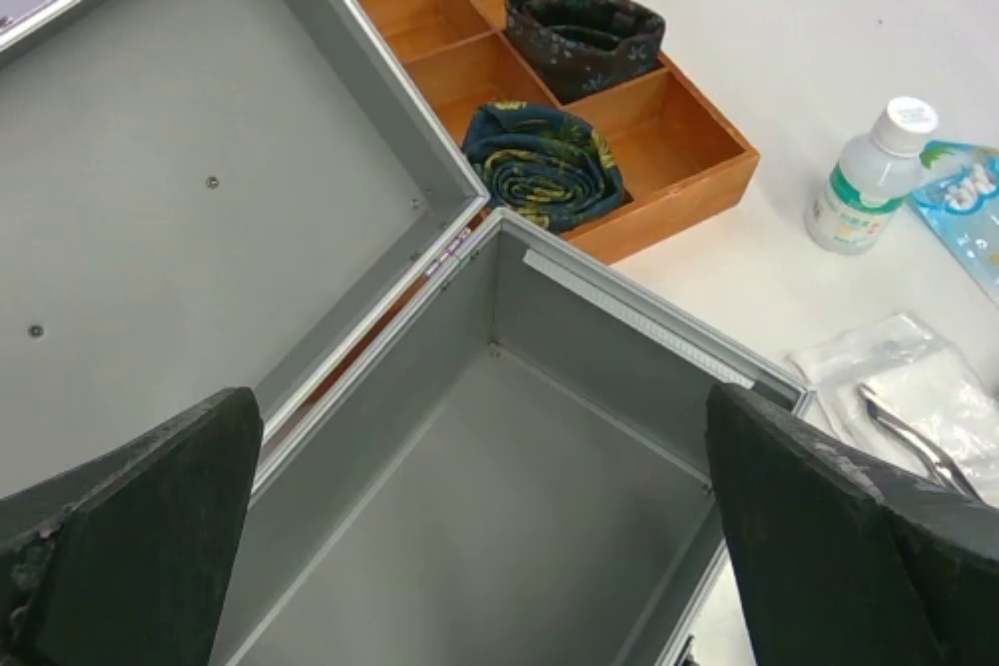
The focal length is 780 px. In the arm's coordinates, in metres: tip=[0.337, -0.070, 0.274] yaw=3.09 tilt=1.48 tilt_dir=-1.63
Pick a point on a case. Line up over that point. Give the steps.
Case: at (156, 192)
Going straight down, the gripper lands at: (475, 651)
Error right in the picture ≈ -0.122 m
Error up in the picture ≈ 0.134 m
Picture right, in the arm's axes = (cos(yaw), sin(yaw)) = (cos(3.09), sin(3.09)) = (-0.999, 0.052)
Picture up, in the arm's axes = (-sin(yaw), cos(yaw)) = (-0.052, -0.999)
Move = error right · picture right + error up · picture up = -0.122 · (-0.999, 0.052) + 0.134 · (-0.052, -0.999) = (0.115, -0.140) m
Goal = tip + move = (0.337, -0.070) + (0.115, -0.140) = (0.452, -0.210) m
Distance to move = √(0.115² + (-0.140)²) = 0.181 m
Lined up before moving (within 0.02 m)? 0.181 ≥ 0.02, so no
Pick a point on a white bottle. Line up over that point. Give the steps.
White bottle: at (874, 174)
Going straight down, the gripper lands at: (475, 651)
Error right in the picture ≈ 0.227 m
Error up in the picture ≈ 0.237 m
Picture right, in the arm's axes = (cos(yaw), sin(yaw)) = (cos(3.09), sin(3.09)) = (-0.999, 0.052)
Picture up, in the arm's axes = (-sin(yaw), cos(yaw)) = (-0.052, -0.999)
Move = error right · picture right + error up · picture up = 0.227 · (-0.999, 0.052) + 0.237 · (-0.052, -0.999) = (-0.239, -0.225) m
Goal = tip + move = (0.337, -0.070) + (-0.239, -0.225) = (0.098, -0.295) m
Distance to move = √((-0.239)² + (-0.225)²) = 0.328 m
Lined up before moving (within 0.02 m)? 0.328 ≥ 0.02, so no
